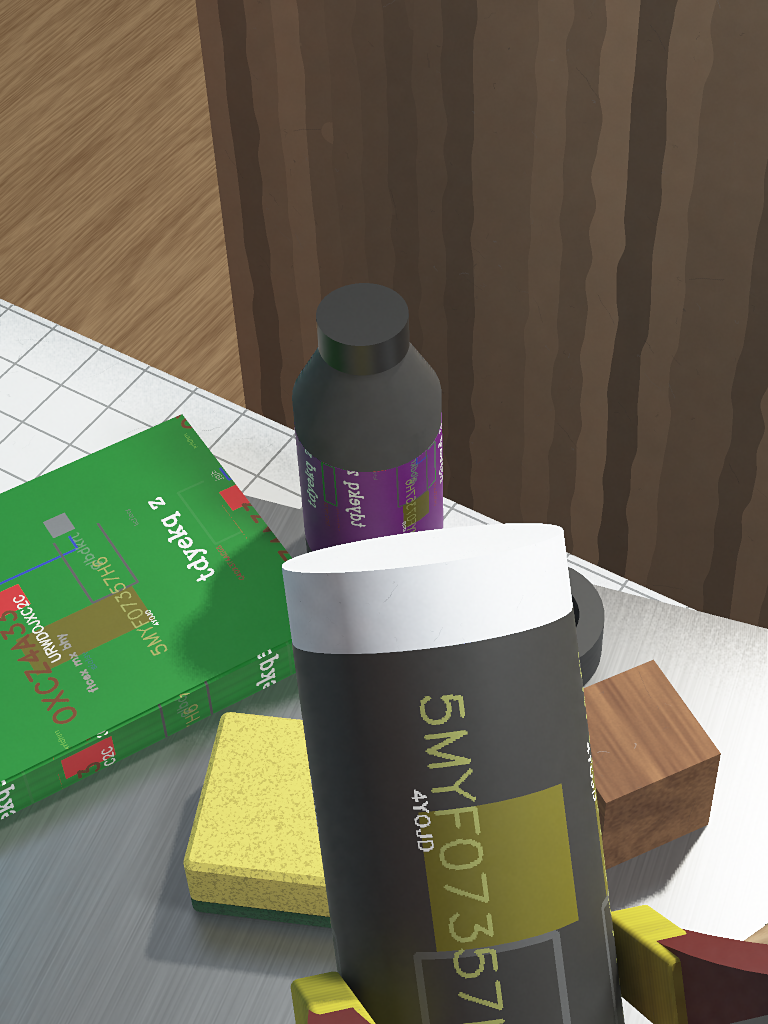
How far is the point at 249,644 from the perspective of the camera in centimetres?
64.6

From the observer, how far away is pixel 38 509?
69.1 cm

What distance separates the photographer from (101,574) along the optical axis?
669 mm

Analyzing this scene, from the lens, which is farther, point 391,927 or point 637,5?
point 637,5

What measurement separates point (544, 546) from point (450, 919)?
0.070 meters

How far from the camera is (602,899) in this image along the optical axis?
35.8cm

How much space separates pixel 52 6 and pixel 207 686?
1.978 metres

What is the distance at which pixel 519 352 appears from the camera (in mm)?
1149

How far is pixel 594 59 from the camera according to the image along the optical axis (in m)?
0.966

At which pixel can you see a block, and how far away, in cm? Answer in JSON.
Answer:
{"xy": [647, 762], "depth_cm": 58.2}

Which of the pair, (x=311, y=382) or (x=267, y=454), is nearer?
(x=311, y=382)

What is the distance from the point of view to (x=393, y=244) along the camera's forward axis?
3.765ft

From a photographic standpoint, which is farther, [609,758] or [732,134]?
[732,134]

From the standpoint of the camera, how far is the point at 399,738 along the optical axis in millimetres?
339

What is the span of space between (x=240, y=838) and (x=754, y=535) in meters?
0.624

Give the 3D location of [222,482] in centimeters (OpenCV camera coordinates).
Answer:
(-6.0, -1.1, 69.7)

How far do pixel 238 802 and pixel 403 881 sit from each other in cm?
25.5

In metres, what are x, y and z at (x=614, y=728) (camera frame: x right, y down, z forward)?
(0.072, 0.068, 0.591)
